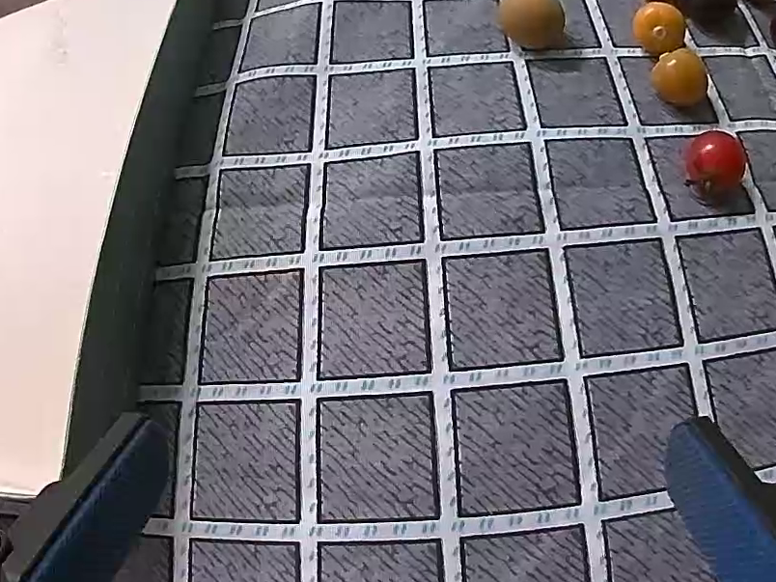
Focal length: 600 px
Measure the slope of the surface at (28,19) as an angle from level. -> 3°
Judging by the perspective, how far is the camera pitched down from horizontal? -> 65°
